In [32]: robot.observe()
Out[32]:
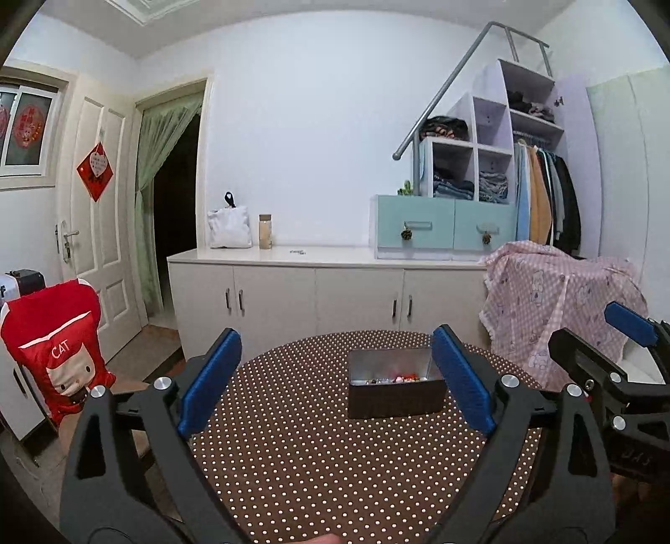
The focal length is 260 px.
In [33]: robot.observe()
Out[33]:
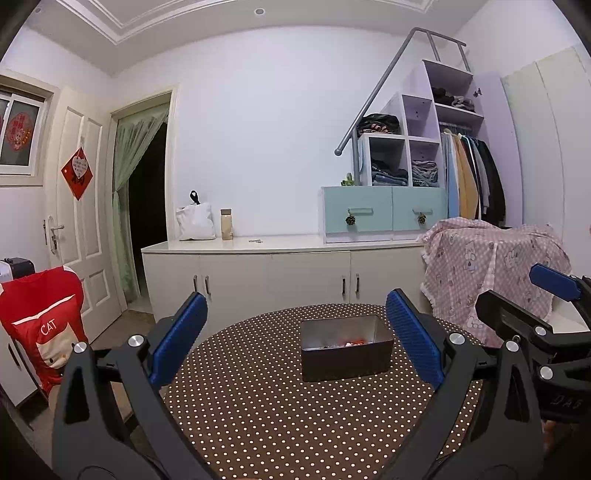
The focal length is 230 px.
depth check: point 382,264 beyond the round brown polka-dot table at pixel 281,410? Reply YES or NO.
YES
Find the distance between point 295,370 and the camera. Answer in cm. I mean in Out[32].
42.7
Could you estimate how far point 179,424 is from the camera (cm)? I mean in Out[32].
5.4
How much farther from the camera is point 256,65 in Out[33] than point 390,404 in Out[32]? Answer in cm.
107.0
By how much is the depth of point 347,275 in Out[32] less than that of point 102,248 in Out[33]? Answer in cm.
41.1
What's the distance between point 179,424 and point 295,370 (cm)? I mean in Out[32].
40.3
